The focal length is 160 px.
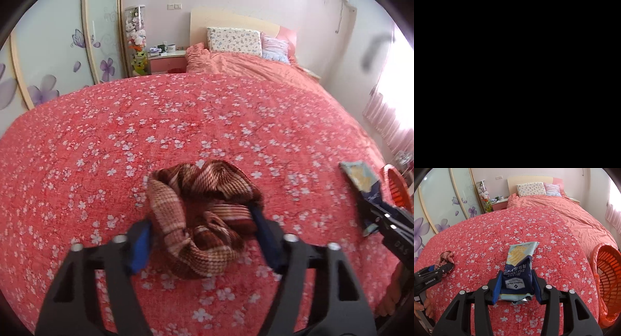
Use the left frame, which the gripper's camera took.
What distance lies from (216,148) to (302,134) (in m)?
0.141

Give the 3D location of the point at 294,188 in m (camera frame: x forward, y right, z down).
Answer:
(0.143, 0.089, 0.020)

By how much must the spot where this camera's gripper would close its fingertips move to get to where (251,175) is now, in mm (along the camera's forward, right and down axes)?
(19, 44, -29)

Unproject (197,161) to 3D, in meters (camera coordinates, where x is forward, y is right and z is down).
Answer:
(0.155, -0.008, -0.008)

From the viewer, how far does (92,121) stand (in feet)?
0.631

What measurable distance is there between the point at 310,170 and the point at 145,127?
20.7 centimetres

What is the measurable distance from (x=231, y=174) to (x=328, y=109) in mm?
366

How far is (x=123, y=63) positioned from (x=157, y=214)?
2.208 meters

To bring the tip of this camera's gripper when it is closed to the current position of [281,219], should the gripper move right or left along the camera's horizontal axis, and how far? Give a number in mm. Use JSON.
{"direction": "right", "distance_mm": 67}

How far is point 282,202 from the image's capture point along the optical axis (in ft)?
0.436

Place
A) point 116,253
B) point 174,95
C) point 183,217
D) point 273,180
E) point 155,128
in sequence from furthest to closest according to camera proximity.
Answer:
point 174,95, point 155,128, point 273,180, point 183,217, point 116,253

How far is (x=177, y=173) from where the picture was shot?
0.109 m

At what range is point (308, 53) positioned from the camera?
1559 mm

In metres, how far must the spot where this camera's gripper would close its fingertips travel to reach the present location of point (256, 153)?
0.085

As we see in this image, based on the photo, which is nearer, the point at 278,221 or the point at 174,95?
the point at 278,221

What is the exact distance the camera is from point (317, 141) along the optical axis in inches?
7.70

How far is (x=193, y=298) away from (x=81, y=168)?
16.9cm

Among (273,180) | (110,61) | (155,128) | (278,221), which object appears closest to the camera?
(278,221)

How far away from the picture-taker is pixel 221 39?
1.301 metres

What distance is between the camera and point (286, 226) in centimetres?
11.9

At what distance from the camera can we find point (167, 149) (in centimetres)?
16.2

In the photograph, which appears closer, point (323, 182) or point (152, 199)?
point (152, 199)

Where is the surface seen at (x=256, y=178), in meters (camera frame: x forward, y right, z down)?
(0.148, 0.049, 0.009)

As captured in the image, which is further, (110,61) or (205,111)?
(110,61)

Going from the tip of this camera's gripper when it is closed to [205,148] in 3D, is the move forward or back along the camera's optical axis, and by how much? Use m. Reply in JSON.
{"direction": "forward", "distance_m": 0.036}

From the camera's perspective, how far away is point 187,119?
19.7 cm

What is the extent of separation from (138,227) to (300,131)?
0.782 feet
